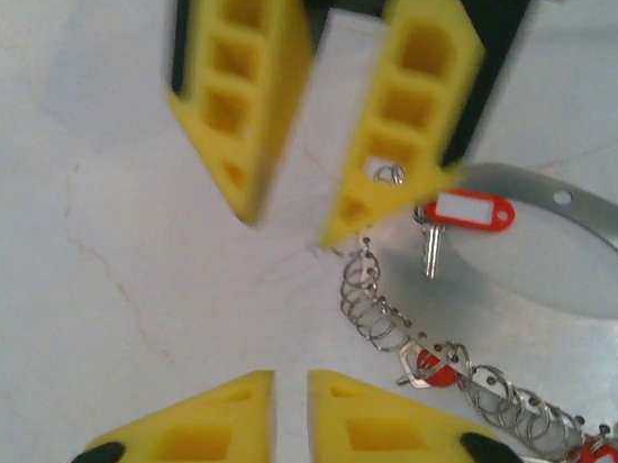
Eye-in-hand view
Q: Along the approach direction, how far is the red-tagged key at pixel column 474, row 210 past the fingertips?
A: about 16.1 centimetres
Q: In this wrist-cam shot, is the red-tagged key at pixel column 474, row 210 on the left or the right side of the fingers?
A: right
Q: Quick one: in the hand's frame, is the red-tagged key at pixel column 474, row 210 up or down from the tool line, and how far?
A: down: 2.8 centimetres
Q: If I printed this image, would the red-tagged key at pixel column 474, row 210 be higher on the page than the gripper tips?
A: yes
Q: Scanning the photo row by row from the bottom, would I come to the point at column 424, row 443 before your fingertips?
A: yes
